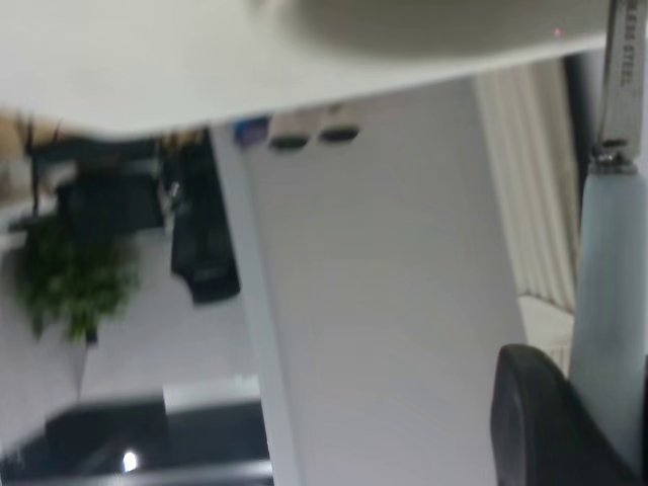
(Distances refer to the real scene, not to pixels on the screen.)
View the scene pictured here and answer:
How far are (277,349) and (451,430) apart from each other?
1.686 ft

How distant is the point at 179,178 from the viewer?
336.9cm

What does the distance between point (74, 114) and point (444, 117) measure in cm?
112.5

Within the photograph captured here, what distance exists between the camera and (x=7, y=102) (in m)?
0.423

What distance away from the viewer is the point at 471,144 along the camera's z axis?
58.75 inches

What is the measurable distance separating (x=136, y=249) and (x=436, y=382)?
3.981m

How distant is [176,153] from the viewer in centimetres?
334.0

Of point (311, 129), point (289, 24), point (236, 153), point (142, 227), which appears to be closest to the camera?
point (289, 24)

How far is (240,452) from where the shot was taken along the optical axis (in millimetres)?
5272

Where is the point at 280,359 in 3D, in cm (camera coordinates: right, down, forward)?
(-13.8, 30.3, 171.5)

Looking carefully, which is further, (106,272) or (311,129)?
(106,272)

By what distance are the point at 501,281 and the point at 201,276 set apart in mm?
2821

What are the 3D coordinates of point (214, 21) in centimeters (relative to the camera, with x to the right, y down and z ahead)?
(-6.1, -12.0, 32.8)

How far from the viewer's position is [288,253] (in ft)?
5.411

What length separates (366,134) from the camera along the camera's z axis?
5.023ft

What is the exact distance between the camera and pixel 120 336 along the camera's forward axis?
210.30 inches

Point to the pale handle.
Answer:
[608,305]

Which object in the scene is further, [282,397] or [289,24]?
[282,397]
